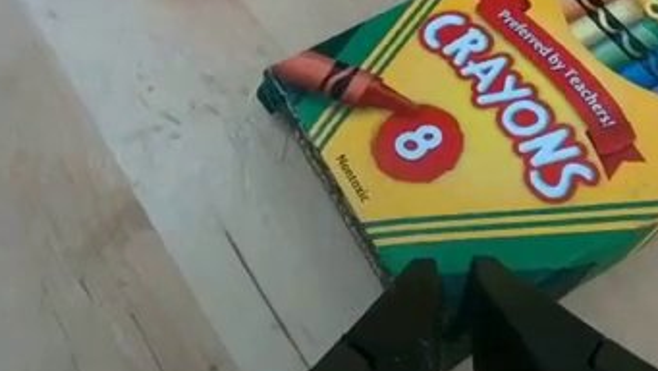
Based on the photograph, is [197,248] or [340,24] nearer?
[197,248]

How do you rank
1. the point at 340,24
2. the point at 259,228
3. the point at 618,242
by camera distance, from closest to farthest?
the point at 618,242, the point at 259,228, the point at 340,24

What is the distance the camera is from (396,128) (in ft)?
0.396

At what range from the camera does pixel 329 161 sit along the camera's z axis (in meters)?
0.119

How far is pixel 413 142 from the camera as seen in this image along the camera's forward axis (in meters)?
0.118

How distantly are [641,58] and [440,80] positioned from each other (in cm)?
4.0

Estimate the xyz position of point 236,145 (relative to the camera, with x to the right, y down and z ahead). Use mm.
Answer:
(-18, -8, 133)

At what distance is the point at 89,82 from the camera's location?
147mm

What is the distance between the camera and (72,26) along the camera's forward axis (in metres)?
0.156

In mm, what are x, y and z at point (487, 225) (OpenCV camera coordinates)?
(28, 7, 109)

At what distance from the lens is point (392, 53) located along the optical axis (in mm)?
130

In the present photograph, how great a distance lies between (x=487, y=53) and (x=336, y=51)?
3.1 cm

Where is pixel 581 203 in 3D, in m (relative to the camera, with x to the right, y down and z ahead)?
(0.044, 0.003, 0.106)

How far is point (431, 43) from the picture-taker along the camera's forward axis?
0.129 meters

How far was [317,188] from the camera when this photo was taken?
0.409ft

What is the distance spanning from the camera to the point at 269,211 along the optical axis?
0.407 ft

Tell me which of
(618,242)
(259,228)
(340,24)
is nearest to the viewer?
(618,242)

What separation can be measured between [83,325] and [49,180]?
34mm

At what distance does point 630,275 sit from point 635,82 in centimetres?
3.7

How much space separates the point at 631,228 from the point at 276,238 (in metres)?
0.064

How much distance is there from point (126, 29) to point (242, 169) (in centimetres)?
5.0

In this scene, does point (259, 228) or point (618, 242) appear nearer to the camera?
point (618, 242)
